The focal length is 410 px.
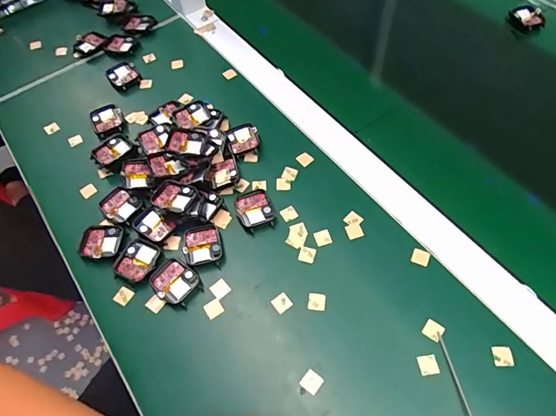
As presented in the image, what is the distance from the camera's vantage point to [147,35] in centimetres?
60.1

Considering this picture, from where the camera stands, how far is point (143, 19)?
0.607m

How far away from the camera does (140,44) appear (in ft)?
1.918

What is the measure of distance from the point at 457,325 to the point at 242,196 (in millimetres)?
243

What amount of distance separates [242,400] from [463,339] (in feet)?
0.655

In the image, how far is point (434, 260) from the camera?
1.307 ft

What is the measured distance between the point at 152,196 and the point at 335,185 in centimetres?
20.0

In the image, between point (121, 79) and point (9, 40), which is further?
point (9, 40)

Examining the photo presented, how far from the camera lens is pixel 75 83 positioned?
0.555m

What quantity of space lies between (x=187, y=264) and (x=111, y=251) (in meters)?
0.083

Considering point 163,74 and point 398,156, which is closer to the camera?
point 398,156

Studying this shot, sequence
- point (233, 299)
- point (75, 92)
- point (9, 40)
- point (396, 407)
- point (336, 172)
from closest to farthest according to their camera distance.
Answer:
point (396, 407) < point (233, 299) < point (336, 172) < point (75, 92) < point (9, 40)

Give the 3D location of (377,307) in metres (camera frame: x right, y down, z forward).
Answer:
(0.093, 0.093, 0.378)

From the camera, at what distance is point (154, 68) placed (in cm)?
57.4

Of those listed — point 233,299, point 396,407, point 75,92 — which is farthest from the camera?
point 75,92

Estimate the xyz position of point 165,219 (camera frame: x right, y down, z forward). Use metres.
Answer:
(-0.115, 0.012, 0.418)

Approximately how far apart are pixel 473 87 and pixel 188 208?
49.3 cm

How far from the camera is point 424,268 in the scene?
396mm

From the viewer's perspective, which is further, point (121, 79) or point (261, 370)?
point (121, 79)

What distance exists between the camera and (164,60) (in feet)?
1.898

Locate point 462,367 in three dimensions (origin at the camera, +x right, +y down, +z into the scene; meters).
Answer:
(0.158, 0.136, 0.349)

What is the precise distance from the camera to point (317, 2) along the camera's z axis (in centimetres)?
155.9

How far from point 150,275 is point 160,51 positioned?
0.354 m
